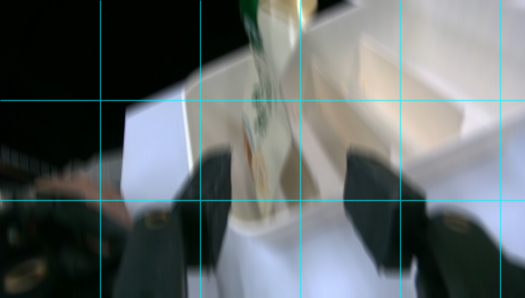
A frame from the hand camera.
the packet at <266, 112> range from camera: 0.18 m
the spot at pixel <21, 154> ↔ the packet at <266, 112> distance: 1.40 m
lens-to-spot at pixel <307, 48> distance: 0.25 m
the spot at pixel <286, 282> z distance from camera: 0.20 m
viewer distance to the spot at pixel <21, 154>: 1.14 m
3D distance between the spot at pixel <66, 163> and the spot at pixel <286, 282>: 1.38 m
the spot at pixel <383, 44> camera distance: 0.27 m
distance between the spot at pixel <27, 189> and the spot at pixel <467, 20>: 0.32 m
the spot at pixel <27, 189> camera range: 0.14 m
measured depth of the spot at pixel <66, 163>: 1.22 m
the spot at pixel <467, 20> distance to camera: 0.21 m
